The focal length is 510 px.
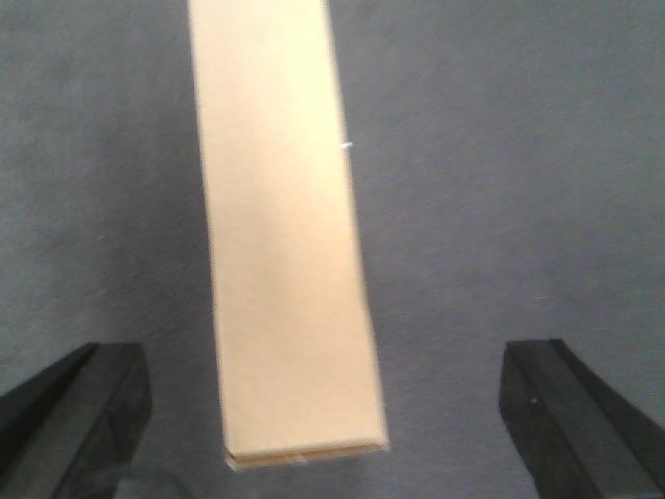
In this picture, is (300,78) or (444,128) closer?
(300,78)

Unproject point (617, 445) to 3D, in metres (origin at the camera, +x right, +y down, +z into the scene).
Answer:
(0.044, 0.032, 0.077)

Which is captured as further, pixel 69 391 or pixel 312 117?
pixel 312 117

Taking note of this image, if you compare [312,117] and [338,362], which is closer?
[338,362]

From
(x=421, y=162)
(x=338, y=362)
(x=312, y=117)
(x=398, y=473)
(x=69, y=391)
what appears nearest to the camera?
(x=69, y=391)

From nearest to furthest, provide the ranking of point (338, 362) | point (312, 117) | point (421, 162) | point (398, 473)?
point (338, 362) → point (312, 117) → point (398, 473) → point (421, 162)

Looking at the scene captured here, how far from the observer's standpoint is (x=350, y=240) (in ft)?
0.616

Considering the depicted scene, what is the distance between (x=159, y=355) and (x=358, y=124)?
0.641ft

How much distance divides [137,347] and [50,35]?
330 mm

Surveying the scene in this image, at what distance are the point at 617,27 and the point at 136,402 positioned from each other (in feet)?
1.314

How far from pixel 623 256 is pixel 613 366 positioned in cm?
7.0

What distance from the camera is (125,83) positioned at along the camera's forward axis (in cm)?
34.7

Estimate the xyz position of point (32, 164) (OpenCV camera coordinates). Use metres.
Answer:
(-0.188, -0.041, 0.337)

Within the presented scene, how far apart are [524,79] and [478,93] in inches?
1.32

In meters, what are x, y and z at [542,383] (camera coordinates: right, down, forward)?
(0.040, 0.028, 0.093)

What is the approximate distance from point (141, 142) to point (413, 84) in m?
0.186

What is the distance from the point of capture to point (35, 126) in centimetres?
34.1

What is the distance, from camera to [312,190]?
186mm

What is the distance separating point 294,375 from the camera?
0.173 meters

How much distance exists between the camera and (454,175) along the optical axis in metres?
0.341

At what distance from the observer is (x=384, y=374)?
318 mm

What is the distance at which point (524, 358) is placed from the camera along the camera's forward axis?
0.330 feet

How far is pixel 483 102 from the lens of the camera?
1.150ft
